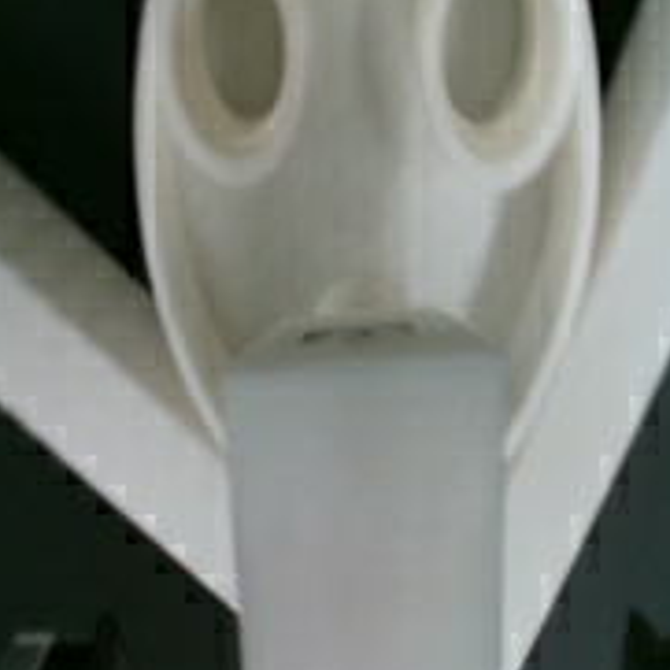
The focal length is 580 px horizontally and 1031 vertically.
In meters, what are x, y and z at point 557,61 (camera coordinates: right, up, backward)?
(0.047, 0.033, -0.125)

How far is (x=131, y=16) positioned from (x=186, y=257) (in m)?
0.04

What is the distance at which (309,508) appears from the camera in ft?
0.24

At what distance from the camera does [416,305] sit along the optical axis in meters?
0.16

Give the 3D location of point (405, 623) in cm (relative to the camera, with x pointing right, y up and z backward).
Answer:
(0.9, -2.2, -7.7)

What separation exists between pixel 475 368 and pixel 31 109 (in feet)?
0.45

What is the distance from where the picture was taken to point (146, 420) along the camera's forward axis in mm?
144

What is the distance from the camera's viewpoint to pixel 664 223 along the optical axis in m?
0.13

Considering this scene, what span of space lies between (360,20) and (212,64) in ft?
0.12

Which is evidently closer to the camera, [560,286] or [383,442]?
[383,442]

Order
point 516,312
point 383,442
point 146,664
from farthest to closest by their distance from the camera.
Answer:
1. point 146,664
2. point 516,312
3. point 383,442

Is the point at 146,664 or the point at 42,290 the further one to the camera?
the point at 146,664

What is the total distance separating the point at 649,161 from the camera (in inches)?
5.01

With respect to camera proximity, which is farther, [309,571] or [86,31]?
[86,31]

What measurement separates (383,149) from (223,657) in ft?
0.35

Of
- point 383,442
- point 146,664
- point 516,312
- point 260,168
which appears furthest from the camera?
point 146,664

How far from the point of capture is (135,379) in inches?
5.64

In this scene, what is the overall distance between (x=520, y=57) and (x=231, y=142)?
2.75 inches

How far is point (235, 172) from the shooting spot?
0.13m

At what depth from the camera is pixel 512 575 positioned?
147 millimetres

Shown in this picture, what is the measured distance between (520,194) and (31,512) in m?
0.15

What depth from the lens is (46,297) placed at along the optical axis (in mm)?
141

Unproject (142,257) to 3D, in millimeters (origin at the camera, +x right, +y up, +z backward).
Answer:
(-54, 12, -166)
